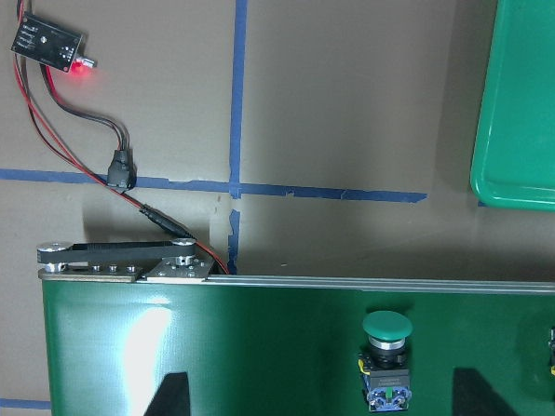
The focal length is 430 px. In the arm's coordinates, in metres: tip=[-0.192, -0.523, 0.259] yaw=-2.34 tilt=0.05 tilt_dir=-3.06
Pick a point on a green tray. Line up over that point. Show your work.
Green tray: at (526, 154)
Spot straight below the gripper: (288, 244)
Gap right in the image ≈ 0.230 m
Gap up in the image ≈ 0.083 m
Image right, in the arm's axes = (cos(yaw), sin(yaw)) = (cos(-2.34), sin(-2.34)) = (-0.696, -0.718)
Image up, in the arm's axes = (-sin(yaw), cos(yaw)) = (0.718, -0.696)
Move = gap right · image right + gap up · image up = 0.230 · (-0.696, -0.718) + 0.083 · (0.718, -0.696) = (-0.100, -0.223) m
New position = tip + move = (-0.192, -0.523) + (-0.100, -0.223) = (-0.292, -0.746) m
Distance to move = √((-0.100)² + (-0.223)²) = 0.244 m
Lined up to begin with (within 0.02 m)? 0.244 ≥ 0.02, so no
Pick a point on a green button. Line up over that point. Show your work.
Green button: at (384, 325)
Spot straight below the gripper: (288, 244)
Gap right in the image ≈ 0.072 m
Gap up in the image ≈ -0.051 m
Image right, in the arm's axes = (cos(yaw), sin(yaw)) = (cos(-2.34), sin(-2.34)) = (-0.696, -0.718)
Image up, in the arm's axes = (-sin(yaw), cos(yaw)) = (0.718, -0.696)
Move = gap right · image right + gap up · image up = 0.072 · (-0.696, -0.718) + (-0.051) · (0.718, -0.696) = (-0.087, -0.016) m
New position = tip + move = (-0.192, -0.523) + (-0.087, -0.016) = (-0.279, -0.539) m
Distance to move = √((-0.087)² + (-0.016)²) = 0.088 m
Lined up to begin with (within 0.02 m)? 0.088 ≥ 0.02, so no
